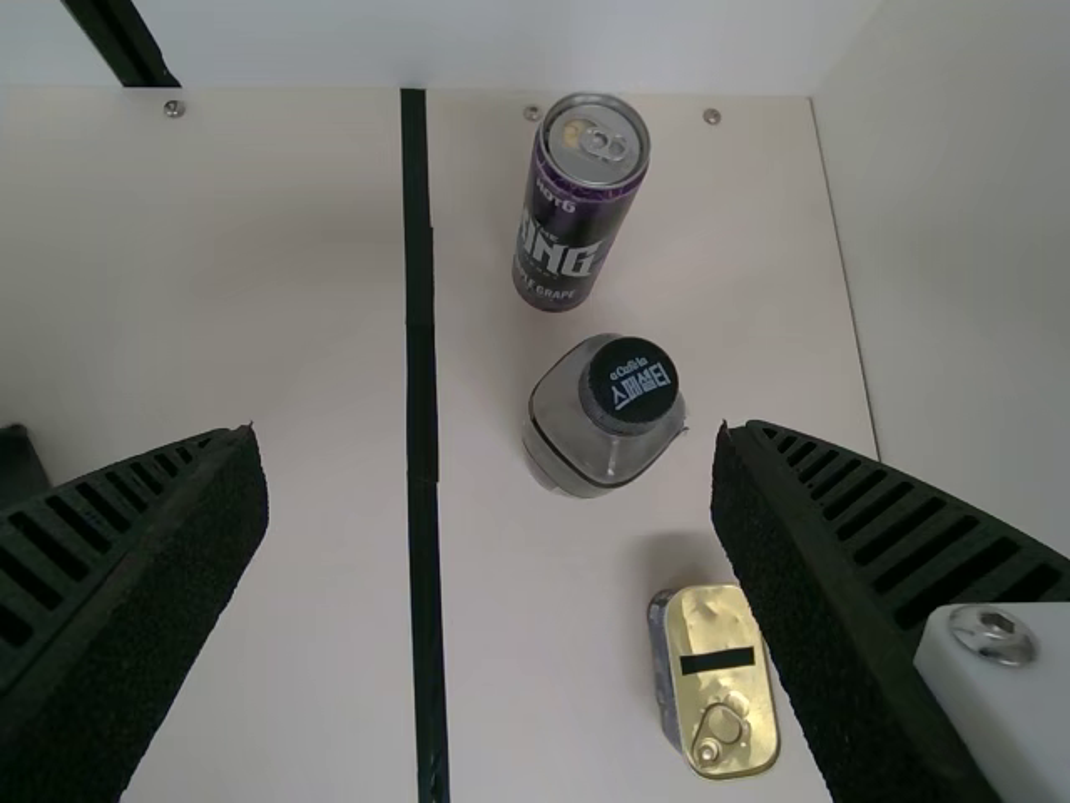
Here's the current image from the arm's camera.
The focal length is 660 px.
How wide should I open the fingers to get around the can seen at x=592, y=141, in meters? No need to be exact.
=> 0.05 m wide.
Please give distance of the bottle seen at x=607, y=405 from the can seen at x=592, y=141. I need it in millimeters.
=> Roughly 135 mm in a straight line.
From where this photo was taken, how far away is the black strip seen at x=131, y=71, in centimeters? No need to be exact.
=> It's roughly 45 cm from the lens.
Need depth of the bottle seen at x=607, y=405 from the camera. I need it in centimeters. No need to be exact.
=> Approximately 27 cm.
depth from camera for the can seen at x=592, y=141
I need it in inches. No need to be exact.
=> Depth: 12 in.
